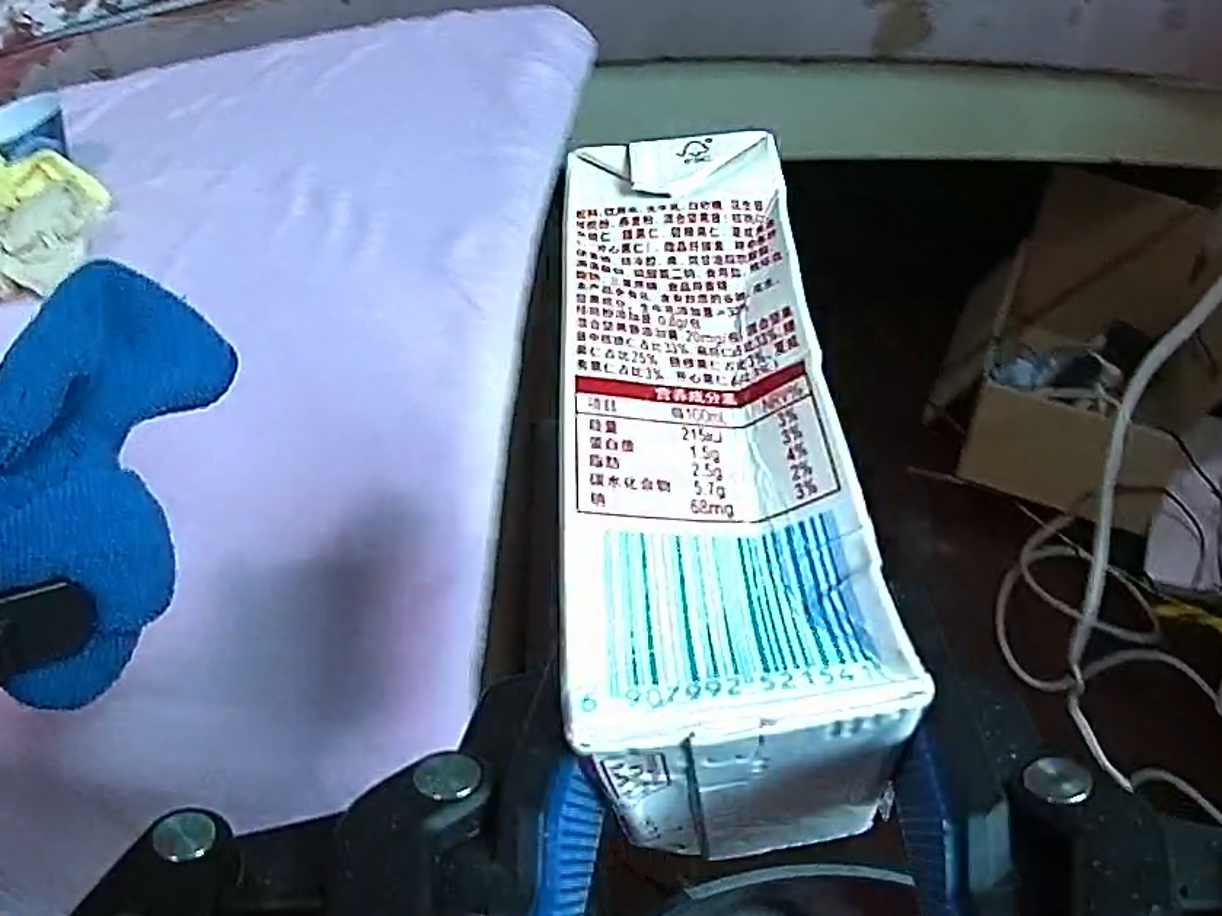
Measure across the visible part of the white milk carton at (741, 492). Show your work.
Real size ~ 3.4 cm
Opposite edges: (560, 510), (858, 481)
Size in the image = sqrt((858 - 560)**2 + (510 - 481)**2) = 299 px
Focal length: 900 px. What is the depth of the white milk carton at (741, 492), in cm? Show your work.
Distance = focal length * real size / size in the image = 900 * 3.4 / 299 = 10.2 cm
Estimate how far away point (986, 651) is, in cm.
71.1
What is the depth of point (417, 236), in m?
0.370
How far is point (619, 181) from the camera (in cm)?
14.3
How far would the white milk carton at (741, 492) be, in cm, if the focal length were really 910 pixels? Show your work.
Distance = focal length * real size / size in the image = 910 * 3.4 / 299 = 10.3 cm
